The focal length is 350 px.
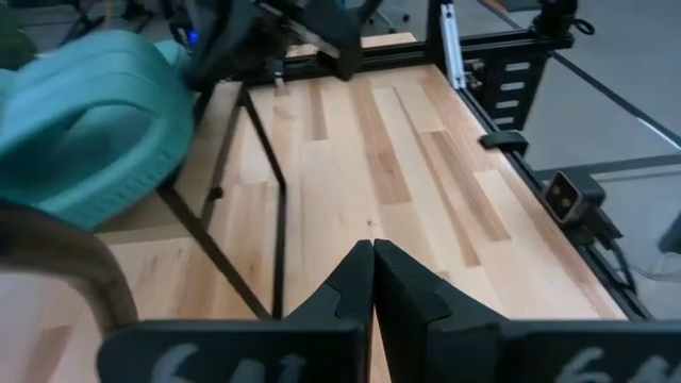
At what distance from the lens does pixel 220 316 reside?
0.327 m

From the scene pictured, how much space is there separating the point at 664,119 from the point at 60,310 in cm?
283.6

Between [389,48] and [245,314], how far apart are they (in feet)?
2.002

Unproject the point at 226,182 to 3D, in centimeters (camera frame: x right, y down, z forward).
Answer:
(-15.9, -1.7, 47.1)

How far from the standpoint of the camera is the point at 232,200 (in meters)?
0.445

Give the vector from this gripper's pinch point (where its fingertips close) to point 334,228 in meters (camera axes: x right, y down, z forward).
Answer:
(-0.019, 0.019, 0.287)

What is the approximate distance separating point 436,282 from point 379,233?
1.036 feet

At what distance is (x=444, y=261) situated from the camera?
0.354 m

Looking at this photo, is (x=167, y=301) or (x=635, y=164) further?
(x=635, y=164)

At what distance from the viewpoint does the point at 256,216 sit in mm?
420

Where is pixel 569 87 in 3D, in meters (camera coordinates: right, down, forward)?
(1.589, -0.749, 2.390)

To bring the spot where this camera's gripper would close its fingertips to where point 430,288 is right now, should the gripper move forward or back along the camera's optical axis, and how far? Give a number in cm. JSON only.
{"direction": "back", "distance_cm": 4.0}

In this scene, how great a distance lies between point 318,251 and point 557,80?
2780mm

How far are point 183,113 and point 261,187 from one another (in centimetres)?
25.8

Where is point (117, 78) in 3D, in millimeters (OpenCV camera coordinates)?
(-119, -62, 180)

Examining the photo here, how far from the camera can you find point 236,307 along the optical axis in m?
0.332

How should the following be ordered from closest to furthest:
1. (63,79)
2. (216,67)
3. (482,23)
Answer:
(63,79) < (216,67) < (482,23)

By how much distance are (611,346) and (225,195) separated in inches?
17.94

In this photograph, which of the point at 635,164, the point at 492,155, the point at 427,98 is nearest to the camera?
the point at 492,155

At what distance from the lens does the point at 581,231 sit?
0.360 m

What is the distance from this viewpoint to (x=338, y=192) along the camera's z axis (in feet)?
1.452

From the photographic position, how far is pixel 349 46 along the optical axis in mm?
236

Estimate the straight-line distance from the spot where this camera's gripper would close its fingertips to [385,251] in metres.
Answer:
0.019

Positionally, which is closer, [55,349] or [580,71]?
[55,349]

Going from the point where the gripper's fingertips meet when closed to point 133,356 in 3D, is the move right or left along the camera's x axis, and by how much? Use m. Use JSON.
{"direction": "left", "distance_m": 0.031}

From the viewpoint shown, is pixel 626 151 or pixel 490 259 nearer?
pixel 490 259

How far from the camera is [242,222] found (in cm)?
41.5
